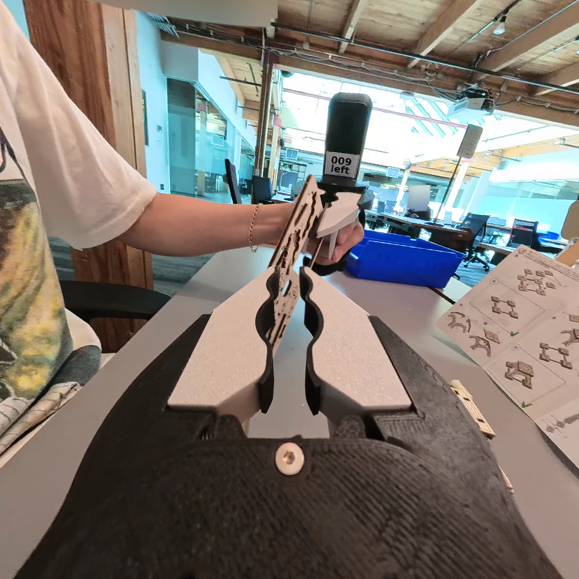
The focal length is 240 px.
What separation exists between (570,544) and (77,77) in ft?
3.566

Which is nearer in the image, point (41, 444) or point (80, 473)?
point (80, 473)

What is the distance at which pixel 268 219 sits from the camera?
1.160 feet

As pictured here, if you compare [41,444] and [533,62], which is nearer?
[41,444]

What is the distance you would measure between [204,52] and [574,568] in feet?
19.819

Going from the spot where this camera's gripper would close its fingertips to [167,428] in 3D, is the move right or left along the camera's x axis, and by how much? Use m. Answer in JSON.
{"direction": "left", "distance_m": 0.029}

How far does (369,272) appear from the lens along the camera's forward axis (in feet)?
2.056

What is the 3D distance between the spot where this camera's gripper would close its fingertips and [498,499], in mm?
126

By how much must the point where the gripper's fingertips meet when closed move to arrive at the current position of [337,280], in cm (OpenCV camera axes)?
(11.9, -0.9, 44.8)

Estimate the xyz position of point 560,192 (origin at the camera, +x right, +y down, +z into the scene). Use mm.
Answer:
(5298, -1904, 4755)

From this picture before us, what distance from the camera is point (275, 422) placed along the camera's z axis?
212 mm

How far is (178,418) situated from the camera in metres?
0.061

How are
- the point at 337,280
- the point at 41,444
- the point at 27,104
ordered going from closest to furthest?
the point at 41,444 → the point at 27,104 → the point at 337,280

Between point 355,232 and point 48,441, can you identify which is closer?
point 48,441

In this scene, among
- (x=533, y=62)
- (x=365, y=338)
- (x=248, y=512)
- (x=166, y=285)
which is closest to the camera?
(x=248, y=512)

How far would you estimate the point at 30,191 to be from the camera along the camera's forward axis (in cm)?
22.7

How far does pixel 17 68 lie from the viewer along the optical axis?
23.0 centimetres

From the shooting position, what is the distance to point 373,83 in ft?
14.065

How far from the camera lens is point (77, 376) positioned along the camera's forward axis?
258 millimetres

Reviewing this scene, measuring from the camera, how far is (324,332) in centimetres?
8.6

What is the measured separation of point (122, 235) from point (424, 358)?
1.565 ft

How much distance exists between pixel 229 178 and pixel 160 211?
1021mm

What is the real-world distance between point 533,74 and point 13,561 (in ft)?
23.577

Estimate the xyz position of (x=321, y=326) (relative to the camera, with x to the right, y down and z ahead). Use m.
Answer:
(0.012, 0.013, 0.089)

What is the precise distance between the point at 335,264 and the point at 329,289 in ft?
0.710

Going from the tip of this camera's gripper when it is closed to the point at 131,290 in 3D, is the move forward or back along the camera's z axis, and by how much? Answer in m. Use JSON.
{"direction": "forward", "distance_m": 0.288}

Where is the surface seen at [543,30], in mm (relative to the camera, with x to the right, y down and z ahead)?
(3336, -3404, 3186)
